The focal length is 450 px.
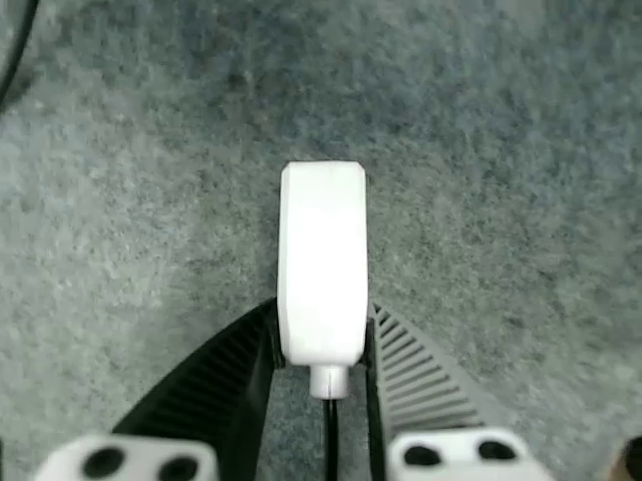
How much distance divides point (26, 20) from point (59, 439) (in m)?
0.160

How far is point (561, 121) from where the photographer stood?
114mm

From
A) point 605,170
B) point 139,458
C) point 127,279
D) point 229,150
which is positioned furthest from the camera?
point 127,279

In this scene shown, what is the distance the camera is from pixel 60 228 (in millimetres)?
162

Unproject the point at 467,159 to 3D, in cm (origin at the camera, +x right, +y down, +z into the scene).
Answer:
(3.9, -2.2, 12.2)

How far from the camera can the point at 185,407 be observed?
3.35 inches

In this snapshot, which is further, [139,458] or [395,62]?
[395,62]

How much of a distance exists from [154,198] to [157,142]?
1.8 centimetres

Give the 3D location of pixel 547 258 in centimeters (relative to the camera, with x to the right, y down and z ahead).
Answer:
(6.1, 0.4, 12.2)

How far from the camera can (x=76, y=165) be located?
0.506ft

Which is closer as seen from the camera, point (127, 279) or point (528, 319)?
point (528, 319)

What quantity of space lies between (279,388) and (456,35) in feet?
0.395

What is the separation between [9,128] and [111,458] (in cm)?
13.7

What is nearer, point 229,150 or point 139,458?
point 139,458

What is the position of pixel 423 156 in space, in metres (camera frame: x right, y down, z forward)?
(0.028, -0.023, 0.124)

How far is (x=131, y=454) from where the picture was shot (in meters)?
0.070

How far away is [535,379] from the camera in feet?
0.427

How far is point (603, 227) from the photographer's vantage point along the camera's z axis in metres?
0.116

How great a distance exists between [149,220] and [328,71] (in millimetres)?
76

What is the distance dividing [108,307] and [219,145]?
74mm

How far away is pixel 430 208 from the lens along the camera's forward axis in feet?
0.417

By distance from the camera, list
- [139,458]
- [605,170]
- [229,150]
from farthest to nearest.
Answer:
[229,150]
[605,170]
[139,458]

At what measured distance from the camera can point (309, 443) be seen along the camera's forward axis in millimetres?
157
